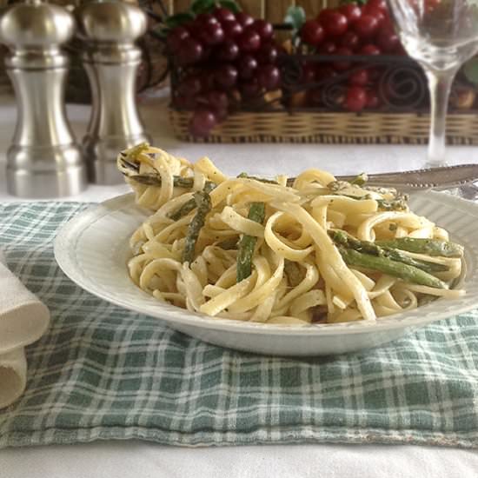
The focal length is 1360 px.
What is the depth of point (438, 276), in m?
0.771
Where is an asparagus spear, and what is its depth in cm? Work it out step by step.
Position in the image: (382, 251)
Endpoints: (328, 234), (447, 269)
Apparent span = sqrt((447 - 328)**2 + (269 - 234)**2) = 124 px
Real span ~ 6.9 cm
Depth = focal length * real span / apparent span = 1360 * 6.9 / 124 = 75.7 cm
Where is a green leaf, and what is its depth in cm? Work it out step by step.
Position in the image: (178, 19)
Endpoints: (165, 23), (193, 15)
Apparent span = sqrt((193 - 165)**2 + (23 - 15)**2) = 29 px
Real span ~ 2.7 cm
Depth = focal length * real span / apparent span = 1360 * 2.7 / 29 = 126.6 cm
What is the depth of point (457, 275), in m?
0.774
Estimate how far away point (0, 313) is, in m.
0.736
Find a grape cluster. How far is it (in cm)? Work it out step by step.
Position in the image: (222, 64)
Endpoints: (189, 130), (253, 18)
Apparent span = sqrt((253 - 189)**2 + (130 - 18)**2) = 129 px
Real span ~ 11.2 cm
Depth = focal length * real span / apparent span = 1360 * 11.2 / 129 = 118.1 cm
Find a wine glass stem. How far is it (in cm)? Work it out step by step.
Position in the image: (438, 113)
Endpoints: (435, 166), (441, 71)
Apparent span = sqrt((441 - 435)**2 + (166 - 71)**2) = 95 px
Real span ~ 7.6 cm
Depth = focal length * real span / apparent span = 1360 * 7.6 / 95 = 108.8 cm
